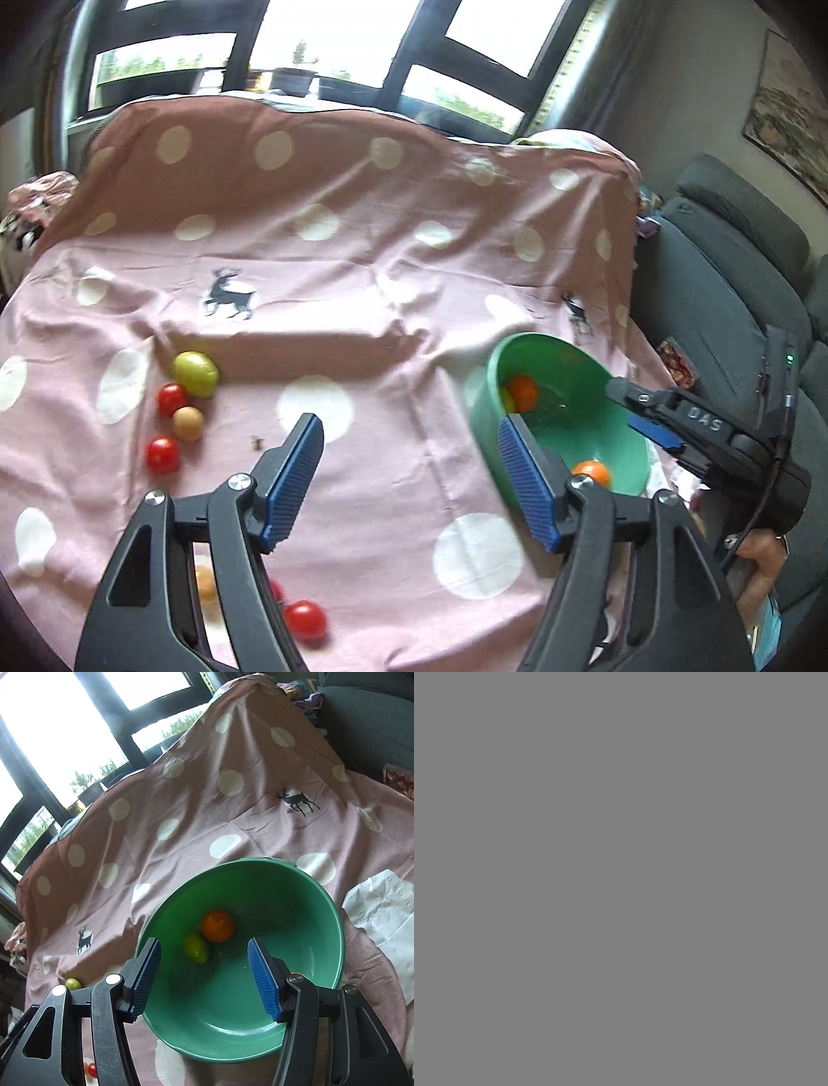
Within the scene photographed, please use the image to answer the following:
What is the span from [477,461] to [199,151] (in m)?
0.584

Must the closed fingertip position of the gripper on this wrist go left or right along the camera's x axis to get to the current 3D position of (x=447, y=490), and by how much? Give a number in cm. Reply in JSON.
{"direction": "right", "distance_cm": 2.6}

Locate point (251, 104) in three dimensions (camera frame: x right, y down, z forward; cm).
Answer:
(-27.2, -38.8, 36.6)

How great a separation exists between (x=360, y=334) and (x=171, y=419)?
0.195 metres

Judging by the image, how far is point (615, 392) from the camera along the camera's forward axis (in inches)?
7.58

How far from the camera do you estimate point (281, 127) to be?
16.03 inches

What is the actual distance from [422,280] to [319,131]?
0.317m

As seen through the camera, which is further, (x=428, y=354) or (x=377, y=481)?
(x=428, y=354)

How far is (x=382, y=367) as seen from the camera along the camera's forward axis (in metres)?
0.312

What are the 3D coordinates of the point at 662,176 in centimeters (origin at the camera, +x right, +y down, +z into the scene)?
(95.9, -62.9, 82.5)

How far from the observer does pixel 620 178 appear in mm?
550

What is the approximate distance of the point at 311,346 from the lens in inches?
11.25

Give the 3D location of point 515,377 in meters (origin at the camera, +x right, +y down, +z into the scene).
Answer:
(0.107, 0.042, 0.328)

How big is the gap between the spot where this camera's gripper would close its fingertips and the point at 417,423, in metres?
0.150

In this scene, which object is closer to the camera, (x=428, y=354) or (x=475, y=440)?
(x=475, y=440)

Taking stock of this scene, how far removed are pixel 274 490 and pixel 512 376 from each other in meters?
0.294

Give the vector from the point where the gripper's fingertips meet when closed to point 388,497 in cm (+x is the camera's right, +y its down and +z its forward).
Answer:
(-2.0, 9.1, 9.6)

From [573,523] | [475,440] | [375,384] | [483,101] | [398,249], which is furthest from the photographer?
[483,101]

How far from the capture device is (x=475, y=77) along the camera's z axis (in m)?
0.940

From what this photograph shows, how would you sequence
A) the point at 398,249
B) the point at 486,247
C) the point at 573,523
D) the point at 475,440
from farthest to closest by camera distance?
the point at 486,247
the point at 398,249
the point at 475,440
the point at 573,523

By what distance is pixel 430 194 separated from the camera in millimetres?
537

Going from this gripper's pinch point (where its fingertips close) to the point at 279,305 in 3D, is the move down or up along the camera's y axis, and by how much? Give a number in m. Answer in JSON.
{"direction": "up", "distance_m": 0.071}

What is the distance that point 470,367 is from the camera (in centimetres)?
34.2

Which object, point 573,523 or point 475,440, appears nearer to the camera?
point 573,523

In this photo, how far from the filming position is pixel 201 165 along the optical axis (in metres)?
0.372

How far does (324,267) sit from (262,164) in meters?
0.229

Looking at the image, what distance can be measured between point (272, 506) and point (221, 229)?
456 mm
